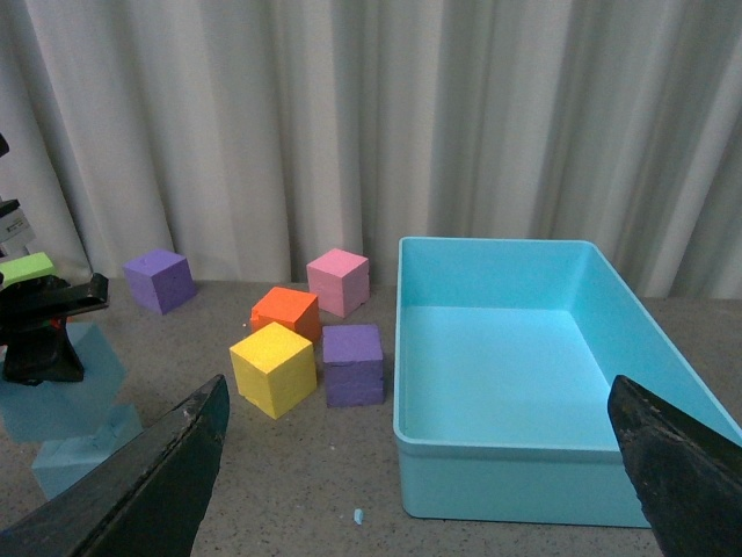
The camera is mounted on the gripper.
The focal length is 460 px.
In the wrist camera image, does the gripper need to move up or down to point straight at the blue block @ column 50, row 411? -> down
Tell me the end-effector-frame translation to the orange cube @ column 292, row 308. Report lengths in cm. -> 9.9 cm left, 21.6 cm down, 36.4 cm forward
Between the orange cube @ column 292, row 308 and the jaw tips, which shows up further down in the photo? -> the jaw tips
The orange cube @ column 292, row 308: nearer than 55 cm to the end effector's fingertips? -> yes
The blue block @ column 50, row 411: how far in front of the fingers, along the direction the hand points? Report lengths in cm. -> 15.5 cm
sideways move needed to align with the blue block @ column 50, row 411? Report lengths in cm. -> 23.3 cm left
